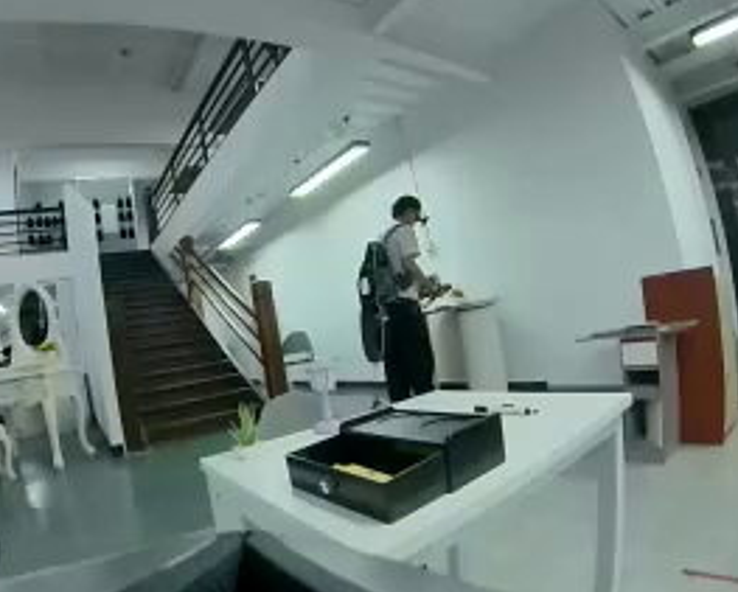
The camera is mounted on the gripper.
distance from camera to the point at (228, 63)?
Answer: 406.5 cm.
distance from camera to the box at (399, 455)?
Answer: 65.2 cm.
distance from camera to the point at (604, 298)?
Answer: 291.5 cm.
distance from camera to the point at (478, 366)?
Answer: 325.2 cm.
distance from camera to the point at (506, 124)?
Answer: 330.2 cm.
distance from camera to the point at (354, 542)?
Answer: 45.7 cm.
